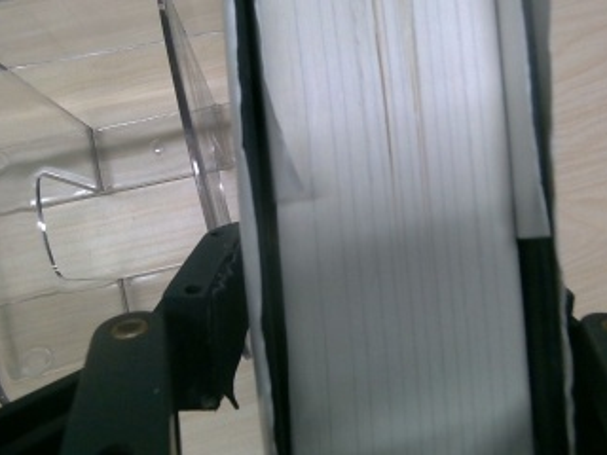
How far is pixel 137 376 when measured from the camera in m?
0.060

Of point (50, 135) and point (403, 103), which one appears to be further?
point (50, 135)

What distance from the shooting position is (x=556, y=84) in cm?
28.7

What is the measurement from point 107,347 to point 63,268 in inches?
8.64

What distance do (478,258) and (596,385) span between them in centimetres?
2.5

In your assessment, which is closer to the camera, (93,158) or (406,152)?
(406,152)

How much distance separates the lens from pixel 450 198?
65 mm

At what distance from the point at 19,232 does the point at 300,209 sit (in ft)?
0.835

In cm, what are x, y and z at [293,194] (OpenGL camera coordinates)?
(-0.2, 0.5, -6.5)

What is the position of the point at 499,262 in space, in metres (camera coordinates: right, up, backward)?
(0.031, -0.006, -0.065)

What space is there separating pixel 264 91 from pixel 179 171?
21.0cm

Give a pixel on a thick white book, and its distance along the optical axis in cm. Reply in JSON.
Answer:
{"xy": [399, 190], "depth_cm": 6.5}

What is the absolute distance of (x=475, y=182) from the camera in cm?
6.5

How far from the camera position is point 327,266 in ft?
0.215

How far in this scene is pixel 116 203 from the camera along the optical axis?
0.846 ft

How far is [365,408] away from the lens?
0.066 meters

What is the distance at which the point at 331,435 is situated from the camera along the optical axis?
6.6 centimetres
